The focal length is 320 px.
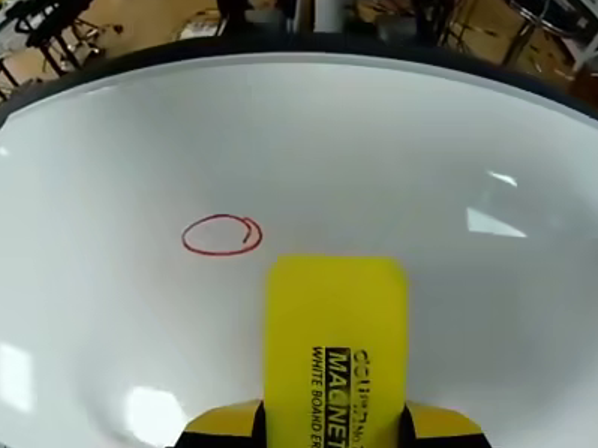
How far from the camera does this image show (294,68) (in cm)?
22.4

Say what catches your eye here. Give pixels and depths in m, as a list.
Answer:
- red circle (219, 232): 0.174 m
- eraser (336, 382): 0.085 m

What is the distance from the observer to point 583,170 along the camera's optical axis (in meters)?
0.184

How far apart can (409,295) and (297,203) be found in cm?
8.0

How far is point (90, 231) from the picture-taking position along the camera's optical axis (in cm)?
18.2

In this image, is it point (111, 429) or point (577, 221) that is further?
point (577, 221)

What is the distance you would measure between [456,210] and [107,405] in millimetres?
240

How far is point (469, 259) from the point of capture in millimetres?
160

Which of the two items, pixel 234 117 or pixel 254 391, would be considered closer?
pixel 254 391

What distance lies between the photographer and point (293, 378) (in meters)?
0.087

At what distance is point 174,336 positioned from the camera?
0.504 feet

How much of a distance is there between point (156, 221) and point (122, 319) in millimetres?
62

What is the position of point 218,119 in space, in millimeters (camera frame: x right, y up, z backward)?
(-57, 74, -208)

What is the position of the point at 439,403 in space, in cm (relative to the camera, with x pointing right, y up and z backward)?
(7.2, -9.1, -13.1)

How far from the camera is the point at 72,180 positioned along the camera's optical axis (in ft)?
0.661

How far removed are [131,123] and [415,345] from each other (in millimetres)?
250

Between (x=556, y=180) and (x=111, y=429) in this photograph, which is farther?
(x=556, y=180)

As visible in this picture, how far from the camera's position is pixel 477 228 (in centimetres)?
16.7
